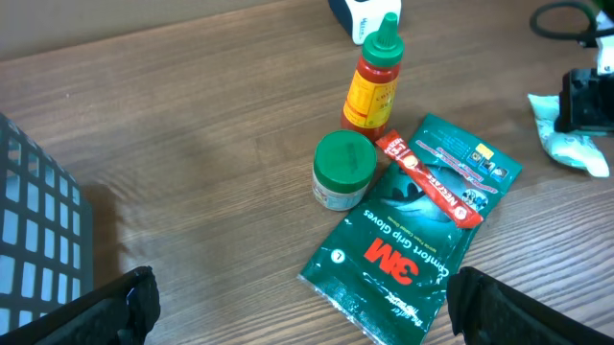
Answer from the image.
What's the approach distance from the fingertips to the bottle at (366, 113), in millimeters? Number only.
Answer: 289
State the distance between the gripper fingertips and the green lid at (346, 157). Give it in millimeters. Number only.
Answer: 240
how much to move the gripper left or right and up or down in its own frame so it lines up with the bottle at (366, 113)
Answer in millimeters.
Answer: 68 right; 26 down
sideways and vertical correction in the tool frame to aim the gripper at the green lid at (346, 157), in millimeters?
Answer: 41 right; 57 down
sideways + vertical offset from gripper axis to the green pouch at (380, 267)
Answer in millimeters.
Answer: 80 right; 172 down
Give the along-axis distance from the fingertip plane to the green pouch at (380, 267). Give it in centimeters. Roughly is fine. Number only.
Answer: 19
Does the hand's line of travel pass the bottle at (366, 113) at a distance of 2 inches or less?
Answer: No
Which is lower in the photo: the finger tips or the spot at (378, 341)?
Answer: The spot at (378, 341)
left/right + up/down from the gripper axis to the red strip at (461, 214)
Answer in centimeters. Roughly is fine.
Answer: 18 right; 13 down
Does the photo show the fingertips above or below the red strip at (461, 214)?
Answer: Below
